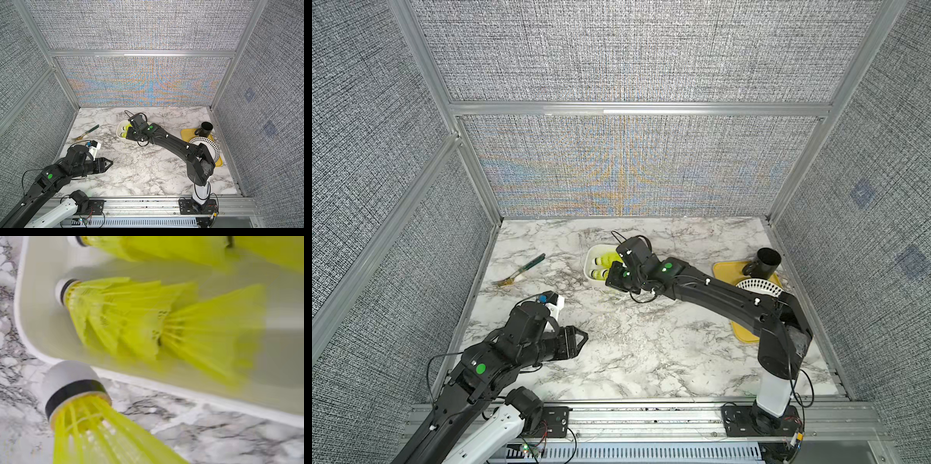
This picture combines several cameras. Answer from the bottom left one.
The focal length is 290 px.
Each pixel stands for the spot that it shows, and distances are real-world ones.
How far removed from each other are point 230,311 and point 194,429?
0.09 meters

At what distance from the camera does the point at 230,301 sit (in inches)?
8.72

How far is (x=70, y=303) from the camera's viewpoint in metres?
0.25

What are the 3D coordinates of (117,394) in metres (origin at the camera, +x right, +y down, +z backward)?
(-0.032, 0.038, -0.265)

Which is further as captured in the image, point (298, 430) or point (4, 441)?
point (4, 441)

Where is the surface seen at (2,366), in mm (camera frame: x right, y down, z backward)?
(-171, 16, -298)

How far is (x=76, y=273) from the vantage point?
0.895ft

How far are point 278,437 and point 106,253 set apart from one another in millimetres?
191

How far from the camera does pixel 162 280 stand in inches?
10.24

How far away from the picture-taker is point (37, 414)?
0.927ft

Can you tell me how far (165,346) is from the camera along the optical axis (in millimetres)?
224

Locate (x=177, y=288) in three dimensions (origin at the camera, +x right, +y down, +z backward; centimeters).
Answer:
(1.4, -4.1, -22.7)

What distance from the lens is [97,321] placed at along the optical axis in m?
0.23

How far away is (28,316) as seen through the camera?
0.23 meters

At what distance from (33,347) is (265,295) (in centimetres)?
17.3

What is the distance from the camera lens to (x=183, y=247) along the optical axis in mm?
223

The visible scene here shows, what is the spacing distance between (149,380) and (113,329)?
2.10 inches

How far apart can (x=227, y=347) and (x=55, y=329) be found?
5.21 inches
